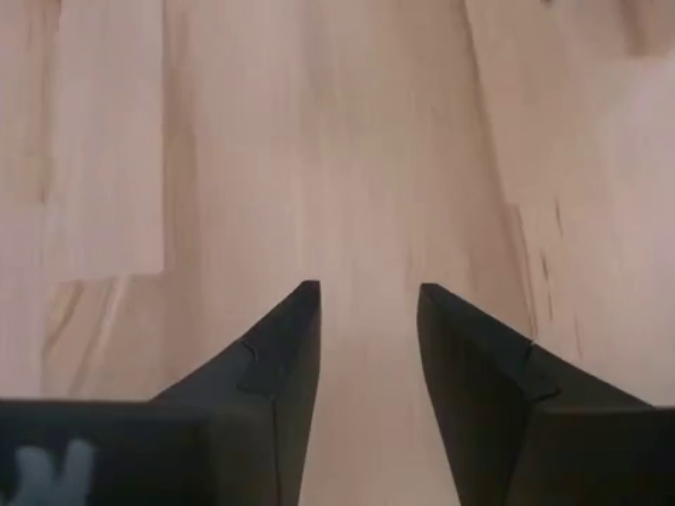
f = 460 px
### Could you figure out which of the point at 577,114 and the point at 654,395 is farther away?
The point at 577,114

### what depth is the point at 411,37 at
[millimeters]
Roughly 206 mm

### Is the distance from the camera to the point at 619,33 smaller than the distance from the camera to the point at 460,394? True or false?
False

### What distance is there between the point at 460,394 and the point at 125,176? [millimeters]
Roughly 163 mm

